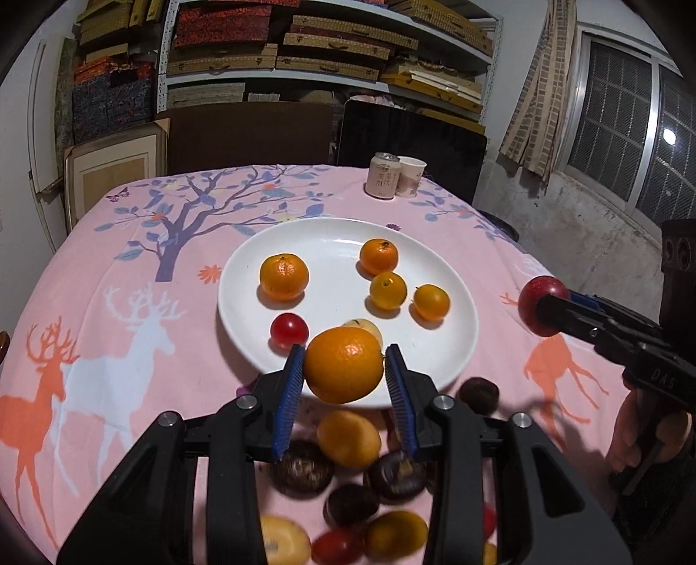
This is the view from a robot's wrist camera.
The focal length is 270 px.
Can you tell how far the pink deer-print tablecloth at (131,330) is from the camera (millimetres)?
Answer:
approx. 196 millimetres
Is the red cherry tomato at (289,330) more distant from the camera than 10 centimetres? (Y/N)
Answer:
Y
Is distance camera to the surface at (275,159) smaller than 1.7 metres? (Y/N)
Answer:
Y
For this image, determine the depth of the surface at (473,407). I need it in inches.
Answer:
approx. 7.3 inches
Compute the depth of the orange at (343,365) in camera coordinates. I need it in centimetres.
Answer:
approx. 10.3 centimetres
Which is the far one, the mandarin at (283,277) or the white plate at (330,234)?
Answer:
the white plate
